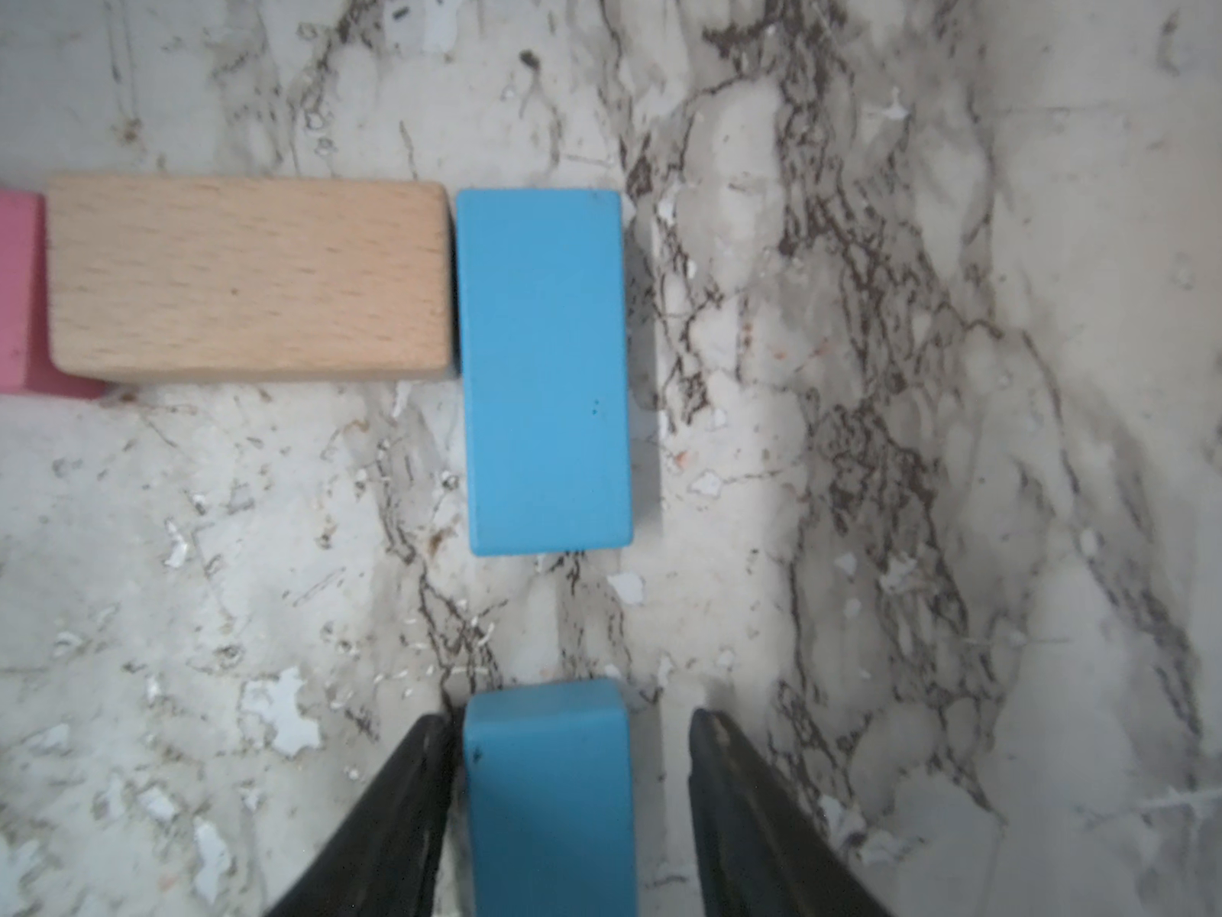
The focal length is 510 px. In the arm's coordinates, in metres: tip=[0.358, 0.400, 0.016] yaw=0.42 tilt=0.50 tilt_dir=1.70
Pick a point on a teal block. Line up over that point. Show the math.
Teal block: pixel (551, 792)
Going straight down, the gripper lands at: (563, 748)
Gap right in the image ≈ -0.003 m
Gap up in the image ≈ -0.003 m
Image right, in the arm's axes = (cos(yaw), sin(yaw)) = (cos(0.42), sin(0.42)) = (0.913, 0.408)
Image up, in the arm's axes = (-sin(yaw), cos(yaw)) = (-0.408, 0.913)
Move = gap right · image right + gap up · image up = -0.003 · (0.913, 0.408) + (-0.003) · (-0.408, 0.913) = (-0.002, -0.004) m
Target = tip + move = (0.358, 0.400) + (-0.002, -0.004) = (0.356, 0.396) m
Distance to move = √((-0.002)² + (-0.004)²) = 0.004 m
Lined up before moving (within 0.02 m)? 0.004 < 0.02, so yes
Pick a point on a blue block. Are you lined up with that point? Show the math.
Blue block: pixel (543, 368)
Going straight down, the gripper lands at: (563, 748)
Gap right in the image ≈ -0.005 m
Gap up in the image ≈ 0.064 m
Image right, in the arm's axes = (cos(yaw), sin(yaw)) = (cos(0.42), sin(0.42)) = (0.913, 0.408)
Image up, in the arm's axes = (-sin(yaw), cos(yaw)) = (-0.408, 0.913)
Move = gap right · image right + gap up · image up = -0.005 · (0.913, 0.408) + 0.064 · (-0.408, 0.913) = (-0.031, 0.056) m
Target = tip + move = (0.358, 0.400) + (-0.031, 0.056) = (0.327, 0.456) m
Distance to move = √((-0.031)² + 0.056²) = 0.064 m
Lined up (within 0.02 m)? 0.064 ≥ 0.02, so no
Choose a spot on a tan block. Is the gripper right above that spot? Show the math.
Tan block: pixel (249, 277)
Going straight down, the gripper lands at: (563, 748)
Gap right in the image ≈ -0.053 m
Gap up in the image ≈ 0.076 m
Image right, in the arm's axes = (cos(yaw), sin(yaw)) = (cos(0.42), sin(0.42)) = (0.913, 0.408)
Image up, in the arm's axes = (-sin(yaw), cos(yaw)) = (-0.408, 0.913)
Move = gap right · image right + gap up · image up = -0.053 · (0.913, 0.408) + 0.076 · (-0.408, 0.913) = (-0.079, 0.048) m
Target = tip + move = (0.358, 0.400) + (-0.079, 0.048) = (0.279, 0.448) m
Distance to move = √((-0.079)² + 0.048²) = 0.092 m
Lined up (within 0.02 m)? 0.092 ≥ 0.02, so no
